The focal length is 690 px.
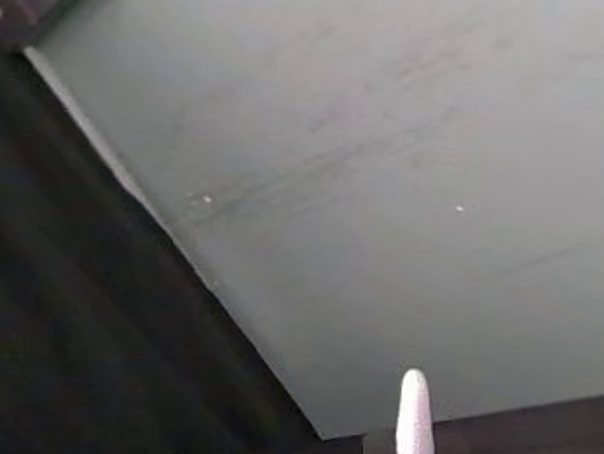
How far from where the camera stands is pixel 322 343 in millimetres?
970

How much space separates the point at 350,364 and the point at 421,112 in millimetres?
404

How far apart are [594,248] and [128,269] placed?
604 millimetres

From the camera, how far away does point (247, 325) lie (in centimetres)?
102.3

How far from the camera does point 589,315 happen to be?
29.14 inches

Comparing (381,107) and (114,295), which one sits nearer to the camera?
(381,107)

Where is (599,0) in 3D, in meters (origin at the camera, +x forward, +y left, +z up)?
(0.571, -0.261, 0.199)

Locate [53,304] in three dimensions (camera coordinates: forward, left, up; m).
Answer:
(0.941, 0.324, -0.101)

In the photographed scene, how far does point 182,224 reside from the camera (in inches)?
38.68

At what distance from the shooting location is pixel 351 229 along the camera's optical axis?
33.04 inches

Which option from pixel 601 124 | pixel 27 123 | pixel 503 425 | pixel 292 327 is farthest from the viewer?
pixel 292 327

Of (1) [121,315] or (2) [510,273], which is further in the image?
(1) [121,315]

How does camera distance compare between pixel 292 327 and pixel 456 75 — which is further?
pixel 292 327

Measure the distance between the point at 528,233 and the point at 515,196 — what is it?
4.5 centimetres

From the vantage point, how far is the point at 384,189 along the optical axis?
78.5 centimetres

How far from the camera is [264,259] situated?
0.937 metres

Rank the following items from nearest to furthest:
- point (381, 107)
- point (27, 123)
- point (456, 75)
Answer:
point (456, 75) < point (381, 107) < point (27, 123)

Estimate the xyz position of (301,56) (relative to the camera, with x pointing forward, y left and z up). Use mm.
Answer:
(747, 0, 186)

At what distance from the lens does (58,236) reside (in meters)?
0.939

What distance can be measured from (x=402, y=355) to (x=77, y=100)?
55.4 cm

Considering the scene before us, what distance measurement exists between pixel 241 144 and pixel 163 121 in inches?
4.65

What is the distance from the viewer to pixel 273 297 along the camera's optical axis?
96.9 cm

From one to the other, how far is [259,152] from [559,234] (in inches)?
14.44
